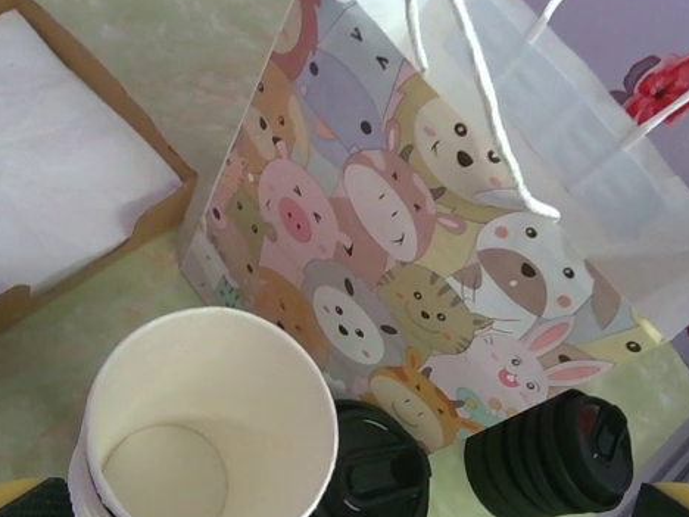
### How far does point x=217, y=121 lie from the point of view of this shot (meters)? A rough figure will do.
0.54 m

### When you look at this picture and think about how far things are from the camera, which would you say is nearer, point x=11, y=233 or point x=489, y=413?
point x=489, y=413

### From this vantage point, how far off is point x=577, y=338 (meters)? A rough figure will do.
0.23 m

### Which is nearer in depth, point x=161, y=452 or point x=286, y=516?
point x=286, y=516

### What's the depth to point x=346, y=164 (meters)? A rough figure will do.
0.27 m

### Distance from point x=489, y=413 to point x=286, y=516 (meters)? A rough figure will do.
0.12 m

